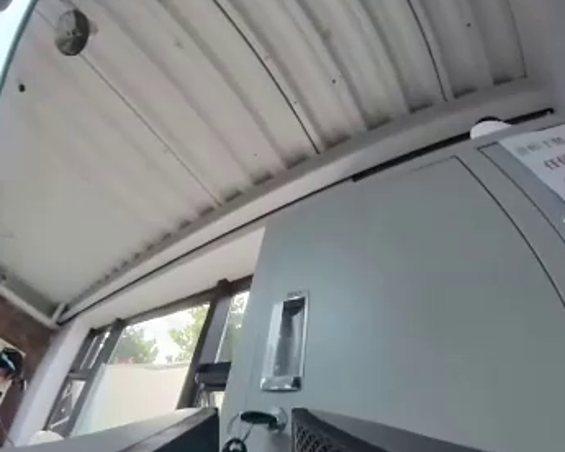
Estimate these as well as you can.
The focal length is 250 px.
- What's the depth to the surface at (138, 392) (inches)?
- About 52.5 inches
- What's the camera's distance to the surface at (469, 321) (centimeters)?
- About 14.5 centimeters
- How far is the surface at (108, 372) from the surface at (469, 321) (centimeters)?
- About 269.1 centimeters
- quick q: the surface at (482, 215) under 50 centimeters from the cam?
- Yep
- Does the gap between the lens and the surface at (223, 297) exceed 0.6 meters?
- Yep
